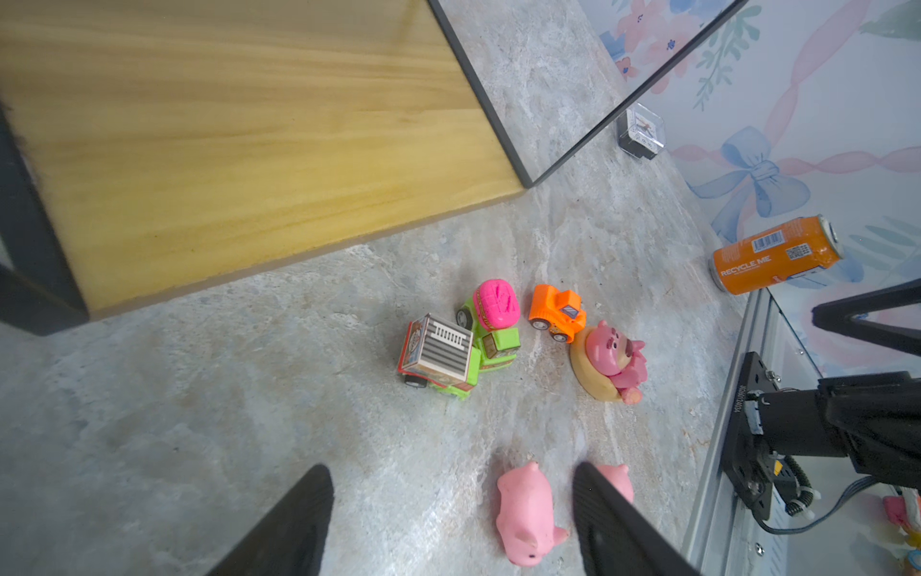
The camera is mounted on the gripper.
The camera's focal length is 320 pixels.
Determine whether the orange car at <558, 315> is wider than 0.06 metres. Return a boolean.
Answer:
False
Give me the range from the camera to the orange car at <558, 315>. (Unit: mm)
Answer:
About 239 millimetres
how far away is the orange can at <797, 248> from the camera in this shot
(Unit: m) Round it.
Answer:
About 0.38 metres
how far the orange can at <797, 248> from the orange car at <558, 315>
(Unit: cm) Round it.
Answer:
About 37 centimetres
